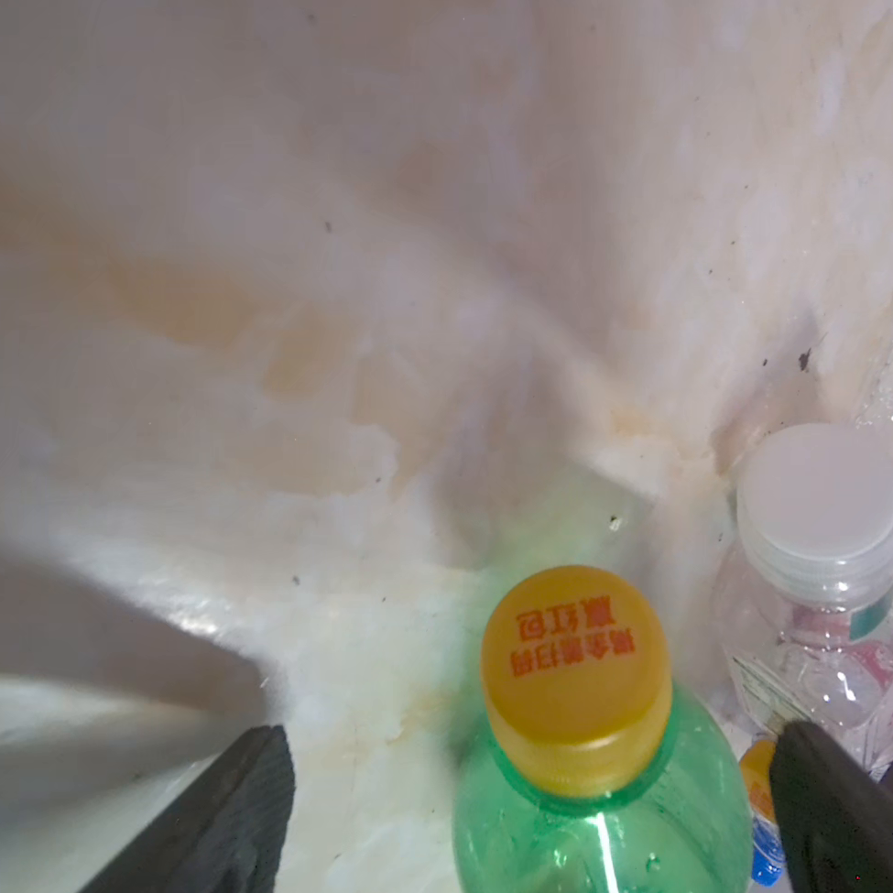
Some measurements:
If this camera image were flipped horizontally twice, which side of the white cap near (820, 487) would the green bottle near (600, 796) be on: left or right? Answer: left
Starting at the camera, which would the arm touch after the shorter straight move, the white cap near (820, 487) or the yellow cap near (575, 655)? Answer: the yellow cap
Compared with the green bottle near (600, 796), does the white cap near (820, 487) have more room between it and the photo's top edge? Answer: no
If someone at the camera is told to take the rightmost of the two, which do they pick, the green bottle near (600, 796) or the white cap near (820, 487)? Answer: the white cap
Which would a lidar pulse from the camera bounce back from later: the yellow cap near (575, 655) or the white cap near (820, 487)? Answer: the white cap
